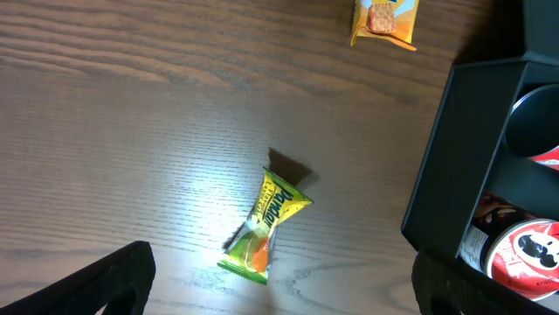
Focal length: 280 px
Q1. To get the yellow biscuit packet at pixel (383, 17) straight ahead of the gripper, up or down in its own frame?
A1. Up.

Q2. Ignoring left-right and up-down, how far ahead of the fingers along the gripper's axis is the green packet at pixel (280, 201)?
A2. About 14.7cm.

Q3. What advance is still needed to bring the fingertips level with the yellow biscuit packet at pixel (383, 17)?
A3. About 18.9cm.

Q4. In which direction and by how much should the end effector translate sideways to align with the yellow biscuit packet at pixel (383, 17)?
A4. Right: 8.4cm.

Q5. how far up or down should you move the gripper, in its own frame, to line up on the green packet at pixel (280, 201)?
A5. Down: 7.9cm.

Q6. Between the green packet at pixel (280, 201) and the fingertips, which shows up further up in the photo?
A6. The green packet at pixel (280, 201).

